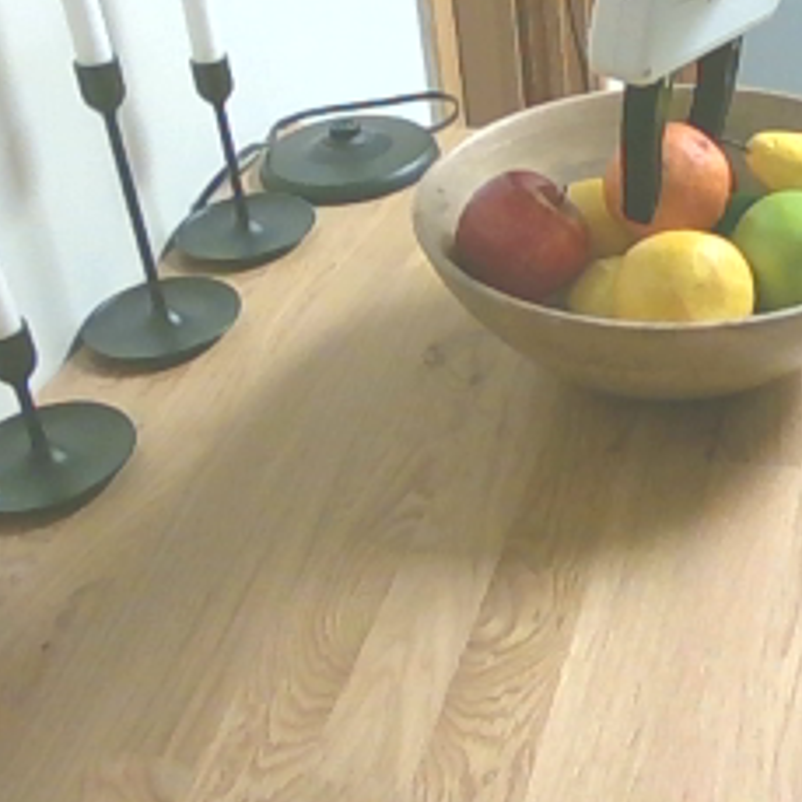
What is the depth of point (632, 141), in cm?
78.2
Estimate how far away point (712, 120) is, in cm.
86.0
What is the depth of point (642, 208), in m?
0.803
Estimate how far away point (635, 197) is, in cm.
80.2
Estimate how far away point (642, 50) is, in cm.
70.9
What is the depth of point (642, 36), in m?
0.706
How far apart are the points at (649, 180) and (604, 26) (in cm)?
11.1
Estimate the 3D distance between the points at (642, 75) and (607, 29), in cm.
3.0
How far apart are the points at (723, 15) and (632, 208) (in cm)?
12.3
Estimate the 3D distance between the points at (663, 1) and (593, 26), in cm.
3.9
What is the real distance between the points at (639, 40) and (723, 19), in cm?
10.3
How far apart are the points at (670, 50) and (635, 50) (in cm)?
3.4
